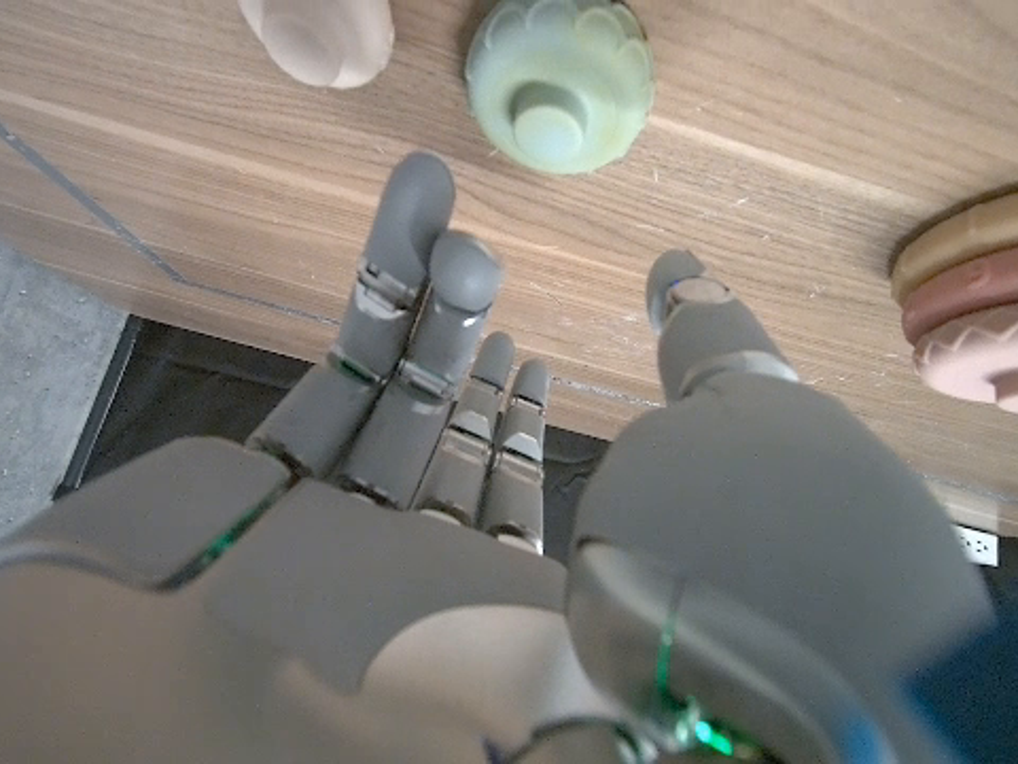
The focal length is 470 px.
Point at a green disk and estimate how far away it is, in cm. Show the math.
Position in the image: (563, 79)
Edges: (467, 88), (654, 88)
Apparent span = 654 − 467 = 187 px
True span ≈ 6.1 cm
Depth = focal length × true span ÷ apparent span = 470 × 6.1 ÷ 187 = 15.3 cm
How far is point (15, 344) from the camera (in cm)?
59.6
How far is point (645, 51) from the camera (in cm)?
14.6
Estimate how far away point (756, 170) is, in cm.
18.9
